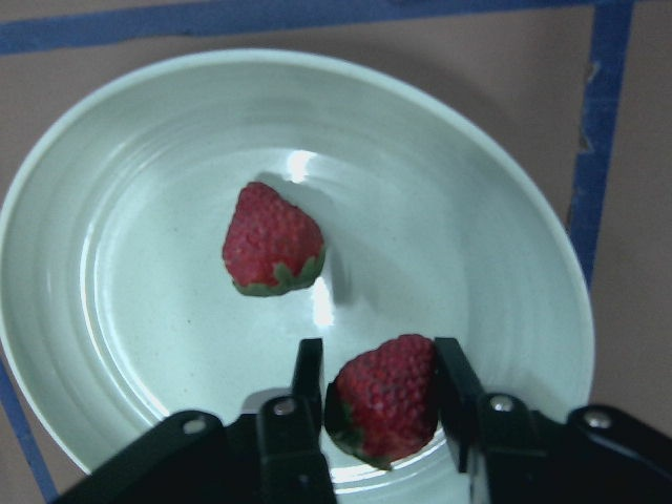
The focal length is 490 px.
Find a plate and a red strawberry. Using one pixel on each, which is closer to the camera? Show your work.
Plate: at (129, 330), depth ≈ 18.5 cm
Red strawberry: at (381, 408), depth ≈ 13.6 cm
Depths: 13.6 < 18.5
Closer: red strawberry
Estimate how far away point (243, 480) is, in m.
0.102
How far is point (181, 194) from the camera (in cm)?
16.1
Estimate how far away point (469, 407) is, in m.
0.117
